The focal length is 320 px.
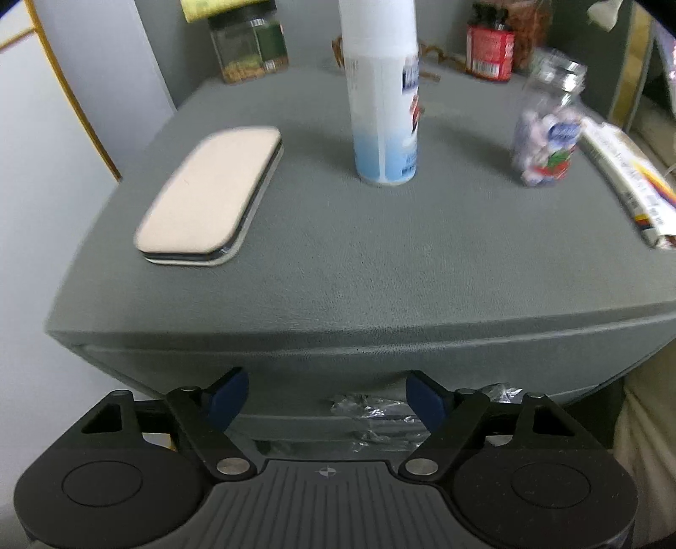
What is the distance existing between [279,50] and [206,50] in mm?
184

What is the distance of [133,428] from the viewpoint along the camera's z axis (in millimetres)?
68

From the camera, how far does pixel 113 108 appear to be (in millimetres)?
304

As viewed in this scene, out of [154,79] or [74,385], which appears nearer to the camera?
[74,385]

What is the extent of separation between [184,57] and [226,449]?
2.020ft

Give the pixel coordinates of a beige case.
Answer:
[211,186]

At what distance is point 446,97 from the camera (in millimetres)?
224

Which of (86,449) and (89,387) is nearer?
(86,449)

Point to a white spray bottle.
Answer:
(382, 93)

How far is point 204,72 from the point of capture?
43.0cm

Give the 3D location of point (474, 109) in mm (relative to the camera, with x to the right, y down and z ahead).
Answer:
(120, -153, 207)

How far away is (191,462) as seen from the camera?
5.8cm

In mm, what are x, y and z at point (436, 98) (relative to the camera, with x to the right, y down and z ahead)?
(93, -171, 224)

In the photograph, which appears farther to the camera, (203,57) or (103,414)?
(203,57)

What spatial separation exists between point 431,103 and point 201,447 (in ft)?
0.892

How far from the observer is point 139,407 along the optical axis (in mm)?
79

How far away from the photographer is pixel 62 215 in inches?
10.13

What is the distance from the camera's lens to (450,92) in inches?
9.18

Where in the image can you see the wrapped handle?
(372, 410)

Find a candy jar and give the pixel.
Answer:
(545, 127)

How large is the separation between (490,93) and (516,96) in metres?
0.035
